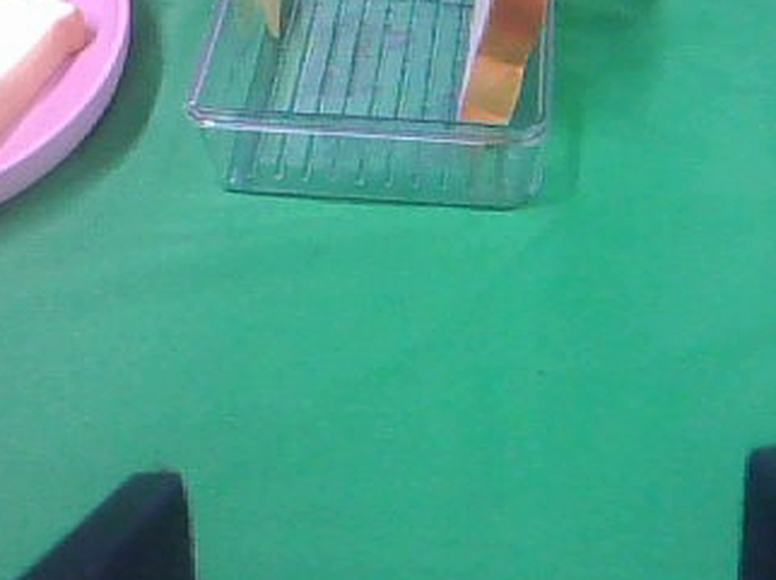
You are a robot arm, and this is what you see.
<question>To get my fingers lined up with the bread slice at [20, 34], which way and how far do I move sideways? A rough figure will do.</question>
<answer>The left/right displacement of the bread slice at [20, 34] relative to the tool tip is 17 centimetres to the left.</answer>
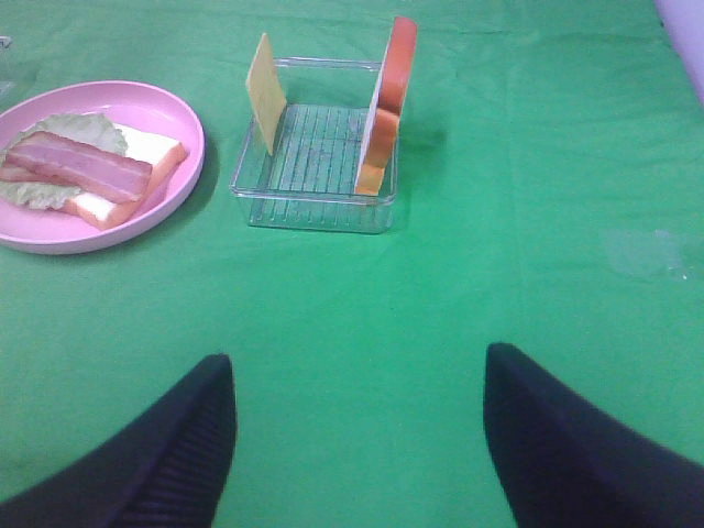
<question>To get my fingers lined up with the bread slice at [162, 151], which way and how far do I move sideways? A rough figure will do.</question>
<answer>The left/right displacement of the bread slice at [162, 151] relative to the tool tip is 16 centimetres to the left.</answer>
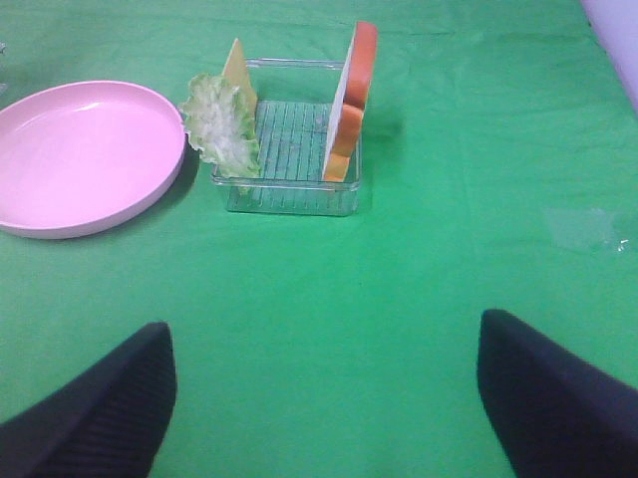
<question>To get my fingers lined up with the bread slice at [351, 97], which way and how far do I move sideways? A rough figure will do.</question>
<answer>The left/right displacement of the bread slice at [351, 97] relative to the tool tip is 3 centimetres to the right.</answer>
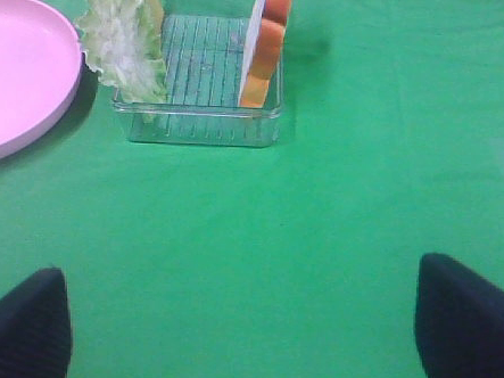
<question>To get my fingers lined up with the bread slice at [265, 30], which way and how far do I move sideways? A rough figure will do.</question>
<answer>The left/right displacement of the bread slice at [265, 30] relative to the tool tip is 3 centimetres to the right.</answer>
